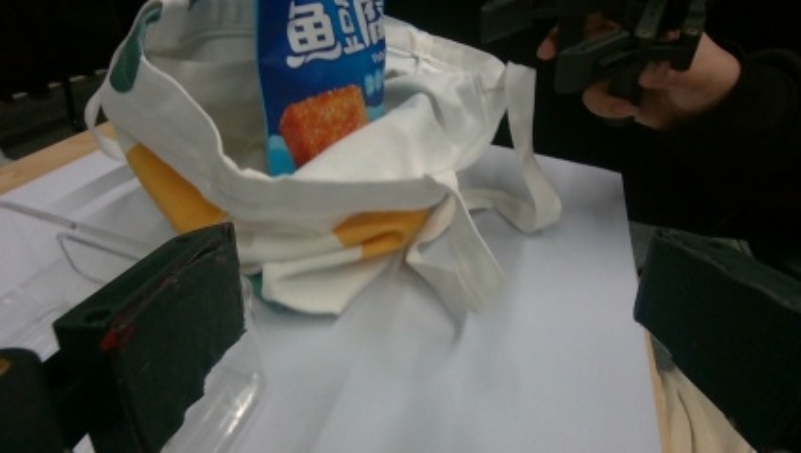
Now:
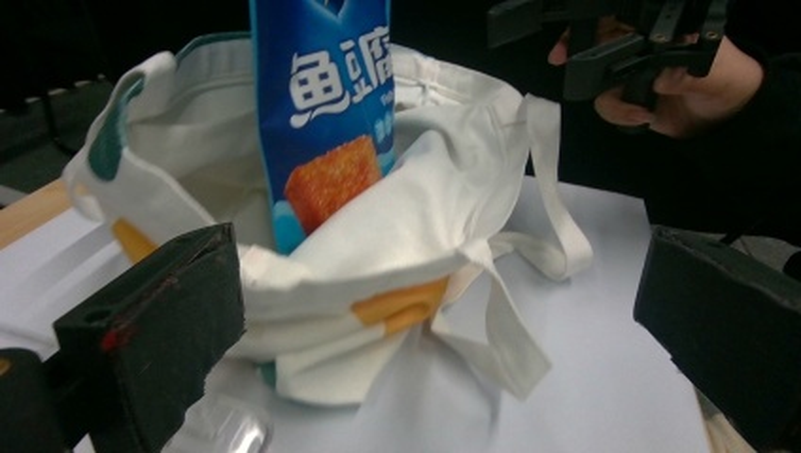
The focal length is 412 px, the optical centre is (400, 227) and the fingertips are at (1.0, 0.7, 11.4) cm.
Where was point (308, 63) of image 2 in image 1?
[304, 12]
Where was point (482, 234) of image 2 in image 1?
[452, 169]
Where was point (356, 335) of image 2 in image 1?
[335, 253]
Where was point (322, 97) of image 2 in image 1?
[316, 43]
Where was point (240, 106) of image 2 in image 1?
[244, 54]
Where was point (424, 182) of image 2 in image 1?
[406, 129]
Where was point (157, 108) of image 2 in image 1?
[172, 41]
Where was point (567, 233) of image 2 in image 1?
[538, 186]
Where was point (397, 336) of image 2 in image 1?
[375, 265]
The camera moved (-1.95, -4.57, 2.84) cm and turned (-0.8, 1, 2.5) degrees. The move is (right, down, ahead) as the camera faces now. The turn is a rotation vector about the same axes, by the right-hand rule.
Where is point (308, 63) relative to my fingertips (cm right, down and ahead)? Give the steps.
Same point in image 1: (304, 12)
Lens distortion: small
Corrected for the turn = (304, 12) rotated by (0.8, -1, -2.5) degrees = (286, 8)
Shift in y = 8 − 63 = -55 px
Pixels from centre = 8 − 227 = -219 px
Depth = (focal length × move down − pixels from centre × move ahead) ÷ shift = (412 × (-4.57) − (-219) × 2.84) ÷ (-55) = (-1882.84 − (-621.96)) ÷ (-55) = -1260.88 ÷ (-55) = 22.9 cm
Right of the camera = (x − centre x) × depth ÷ focal length = (308 − 400) × 22.9 ÷ 412 = -5.1 cm
Down from the camera = (y − centre y) × depth ÷ focal length = (63 − 227) × 22.9 ÷ 412 = -9.1 cm
Offset = (right, down, depth) − fingertips = (-5.1, -9.1, 22.9) − (1.0, 0.7, 11.4) = (-6.1, -9.8, 11.5) cm
Would the fingertips close on that exact spot? no
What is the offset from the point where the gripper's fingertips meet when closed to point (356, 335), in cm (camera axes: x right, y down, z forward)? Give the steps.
Same point in image 1: (335, 253)
Lens distortion: small
Corrected for the turn = (335, 253) rotated by (0.8, -1, -2.5) degrees = (329, 250)
Shift in y = 250 − 335 = -85 px
Pixels from centre = 250 − 227 = 23 px
Depth = (focal length × move down − pixels from centre × move ahead) ÷ shift = (412 × (-4.57) − 23 × 2.84) ÷ (-85) = (-1882.84 − 65.32) ÷ (-85) = -1948.16 ÷ (-85) = 22.9 cm
Right of the camera = (x − centre x) × depth ÷ focal length = (356 − 400) × 22.9 ÷ 412 = -2.4 cm
Down from the camera = (y − centre y) × depth ÷ focal length = (335 − 227) × 22.9 ÷ 412 = 6.0 cm
Offset = (right, down, depth) − fingertips = (-2.4, 6.0, 22.9) − (1.0, 0.7, 11.4) = (-3.4, 5.3, 11.5) cm
Would the fingertips close on that exact spot? no
